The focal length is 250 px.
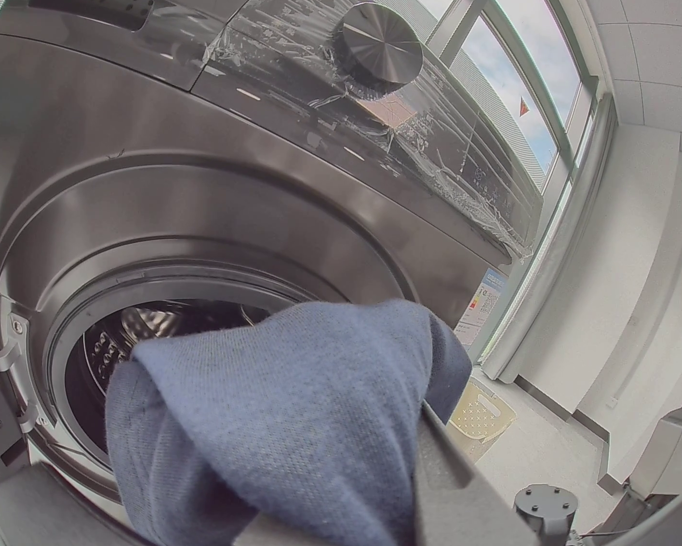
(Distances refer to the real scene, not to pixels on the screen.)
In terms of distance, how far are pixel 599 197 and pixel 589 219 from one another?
0.229m

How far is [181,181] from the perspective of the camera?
13.0cm

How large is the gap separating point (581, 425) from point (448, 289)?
265.9cm

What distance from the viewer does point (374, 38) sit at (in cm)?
11.3

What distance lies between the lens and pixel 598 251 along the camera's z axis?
138.3cm

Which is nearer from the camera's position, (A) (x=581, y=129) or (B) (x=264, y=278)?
(B) (x=264, y=278)

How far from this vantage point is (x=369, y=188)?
0.167m

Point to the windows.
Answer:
(533, 68)

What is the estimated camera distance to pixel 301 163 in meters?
0.145

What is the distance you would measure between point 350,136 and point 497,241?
198 mm

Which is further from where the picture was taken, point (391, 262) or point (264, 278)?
point (391, 262)

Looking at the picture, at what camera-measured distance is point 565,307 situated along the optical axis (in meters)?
1.595

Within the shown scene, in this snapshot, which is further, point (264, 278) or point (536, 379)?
point (536, 379)

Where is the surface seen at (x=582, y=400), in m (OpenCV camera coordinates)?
(2.145, 1.217, 1.477)

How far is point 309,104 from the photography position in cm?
12.8

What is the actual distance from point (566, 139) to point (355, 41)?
2302 millimetres

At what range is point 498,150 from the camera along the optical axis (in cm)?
19.7

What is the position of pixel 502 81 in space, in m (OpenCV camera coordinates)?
(0.853, -1.069, 0.970)
